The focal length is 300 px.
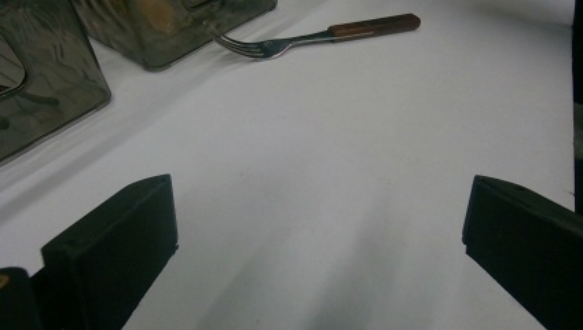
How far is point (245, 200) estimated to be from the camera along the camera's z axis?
15.0 centimetres

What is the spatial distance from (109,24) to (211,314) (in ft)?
0.625

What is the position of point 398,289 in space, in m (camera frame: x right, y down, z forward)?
(0.047, 0.055, 0.130)

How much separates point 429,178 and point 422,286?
65 mm

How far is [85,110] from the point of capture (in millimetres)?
171

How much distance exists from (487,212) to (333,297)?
0.241 ft

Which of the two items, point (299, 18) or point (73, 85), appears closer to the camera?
point (73, 85)

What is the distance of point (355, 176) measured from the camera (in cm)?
16.7

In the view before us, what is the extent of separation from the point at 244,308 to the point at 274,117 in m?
0.113

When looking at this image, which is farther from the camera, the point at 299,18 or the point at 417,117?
the point at 299,18

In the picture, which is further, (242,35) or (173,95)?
(242,35)

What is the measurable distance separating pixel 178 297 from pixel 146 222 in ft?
0.206

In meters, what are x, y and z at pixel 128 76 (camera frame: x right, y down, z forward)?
(-0.109, -0.059, 0.200)

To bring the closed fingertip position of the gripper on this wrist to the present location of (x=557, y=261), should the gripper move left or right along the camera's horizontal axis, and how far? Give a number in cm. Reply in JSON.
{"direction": "right", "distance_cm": 4.5}

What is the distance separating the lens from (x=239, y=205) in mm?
148

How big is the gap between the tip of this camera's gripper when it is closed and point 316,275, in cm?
4.6

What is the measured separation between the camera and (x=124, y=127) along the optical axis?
0.171 m

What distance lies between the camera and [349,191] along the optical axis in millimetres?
160

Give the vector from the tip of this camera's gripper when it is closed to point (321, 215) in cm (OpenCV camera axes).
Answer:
(0.5, 1.9, 3.7)

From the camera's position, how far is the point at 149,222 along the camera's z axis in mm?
72

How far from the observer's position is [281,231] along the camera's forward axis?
141 millimetres

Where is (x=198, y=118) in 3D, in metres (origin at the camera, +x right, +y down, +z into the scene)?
(-0.056, -0.028, 0.182)

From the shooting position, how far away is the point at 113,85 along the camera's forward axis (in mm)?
192

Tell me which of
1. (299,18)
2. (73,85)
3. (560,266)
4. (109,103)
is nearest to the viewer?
(560,266)

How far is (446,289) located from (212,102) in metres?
0.165

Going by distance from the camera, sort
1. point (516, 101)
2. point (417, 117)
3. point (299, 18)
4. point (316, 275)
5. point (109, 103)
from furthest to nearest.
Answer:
point (299, 18) → point (516, 101) → point (417, 117) → point (109, 103) → point (316, 275)

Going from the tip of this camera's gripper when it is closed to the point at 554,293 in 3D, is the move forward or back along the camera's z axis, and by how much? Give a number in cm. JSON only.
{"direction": "back", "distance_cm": 5.0}
